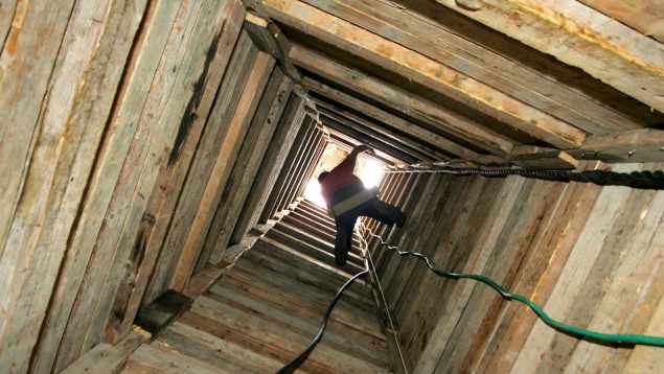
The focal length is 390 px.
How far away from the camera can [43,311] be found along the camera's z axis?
6.01ft

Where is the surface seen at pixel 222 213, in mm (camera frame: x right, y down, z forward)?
(-1206, 293, 4285)

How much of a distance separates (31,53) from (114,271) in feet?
4.92

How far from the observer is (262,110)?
170 inches

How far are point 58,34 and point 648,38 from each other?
219 centimetres

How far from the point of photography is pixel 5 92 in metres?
1.27

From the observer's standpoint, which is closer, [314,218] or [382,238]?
[382,238]

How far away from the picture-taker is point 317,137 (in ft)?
36.3

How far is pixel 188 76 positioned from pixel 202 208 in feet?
4.89

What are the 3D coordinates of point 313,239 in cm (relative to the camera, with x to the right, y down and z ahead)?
(-42, 117, 866)

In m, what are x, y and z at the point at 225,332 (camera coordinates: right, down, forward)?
(-0.99, 1.36, 3.63)

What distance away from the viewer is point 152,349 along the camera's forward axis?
3.02 metres

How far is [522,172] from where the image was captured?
11.1 feet

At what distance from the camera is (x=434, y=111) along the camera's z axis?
11.7 ft

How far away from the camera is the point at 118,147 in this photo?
194 centimetres

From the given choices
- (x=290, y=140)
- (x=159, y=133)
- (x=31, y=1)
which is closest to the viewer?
(x=31, y=1)

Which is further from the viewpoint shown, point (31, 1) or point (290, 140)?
point (290, 140)

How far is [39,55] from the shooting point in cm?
136

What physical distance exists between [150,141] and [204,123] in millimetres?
643

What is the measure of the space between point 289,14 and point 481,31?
1.29m

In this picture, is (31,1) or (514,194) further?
(514,194)

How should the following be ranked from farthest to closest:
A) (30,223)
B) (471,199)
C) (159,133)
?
1. (471,199)
2. (159,133)
3. (30,223)

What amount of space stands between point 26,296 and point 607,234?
300 cm
